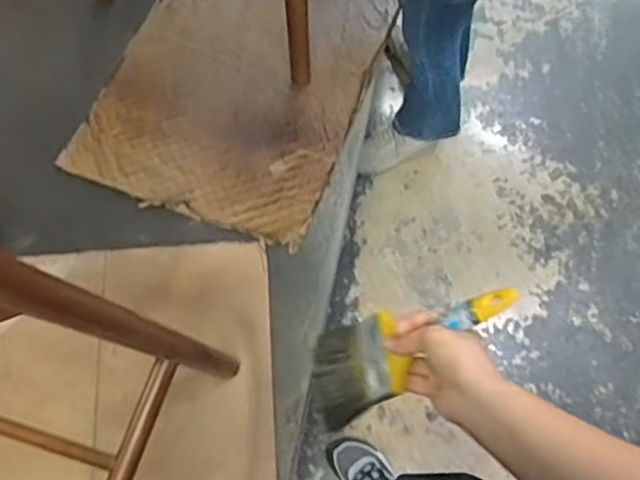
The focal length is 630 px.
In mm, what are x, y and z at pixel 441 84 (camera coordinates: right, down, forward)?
(263, -337, 1343)

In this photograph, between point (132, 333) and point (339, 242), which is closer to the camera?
point (132, 333)

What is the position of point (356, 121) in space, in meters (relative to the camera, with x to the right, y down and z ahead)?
(0.070, -0.232, 1.214)

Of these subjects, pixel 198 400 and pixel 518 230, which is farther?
pixel 518 230

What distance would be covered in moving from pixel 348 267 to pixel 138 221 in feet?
1.90

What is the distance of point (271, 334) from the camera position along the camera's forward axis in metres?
1.07

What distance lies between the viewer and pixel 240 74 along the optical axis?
1.25 metres

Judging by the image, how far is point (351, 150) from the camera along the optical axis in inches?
47.28

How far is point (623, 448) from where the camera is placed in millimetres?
458

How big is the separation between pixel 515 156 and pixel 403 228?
380 millimetres

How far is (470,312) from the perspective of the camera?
590 mm

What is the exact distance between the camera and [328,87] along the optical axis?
124.0 cm

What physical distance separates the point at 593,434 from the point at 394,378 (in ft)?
0.68

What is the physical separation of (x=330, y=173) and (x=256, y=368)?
0.39 m

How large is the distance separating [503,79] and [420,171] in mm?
398

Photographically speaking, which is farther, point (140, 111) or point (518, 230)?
point (518, 230)

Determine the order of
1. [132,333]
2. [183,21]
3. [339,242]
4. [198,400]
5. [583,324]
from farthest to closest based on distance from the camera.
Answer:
[583,324] > [183,21] > [339,242] > [198,400] > [132,333]

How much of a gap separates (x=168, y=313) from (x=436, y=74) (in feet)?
2.42

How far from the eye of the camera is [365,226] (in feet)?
5.21

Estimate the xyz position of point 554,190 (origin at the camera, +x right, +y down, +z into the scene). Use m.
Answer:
(0.613, -0.130, 1.619)

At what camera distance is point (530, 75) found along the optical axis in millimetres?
1765

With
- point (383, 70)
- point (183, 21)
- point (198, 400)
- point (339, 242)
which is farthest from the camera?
point (383, 70)

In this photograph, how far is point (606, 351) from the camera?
145.9 cm
